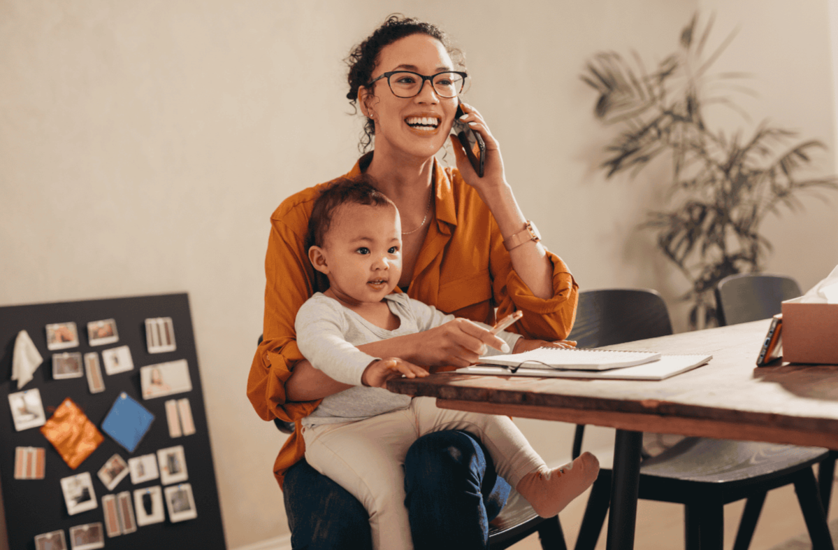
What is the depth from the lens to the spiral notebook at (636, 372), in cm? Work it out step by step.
Edge pixels: (457, 372), (710, 359)
Real size across the line of sight ~ 35.2 cm
Apparent size = sqrt((710 - 457)**2 + (372 - 359)**2) = 253 px
Focal length ~ 670 px
Distance = focal length * real size / apparent size = 670 * 35.2 / 253 = 93.2 cm
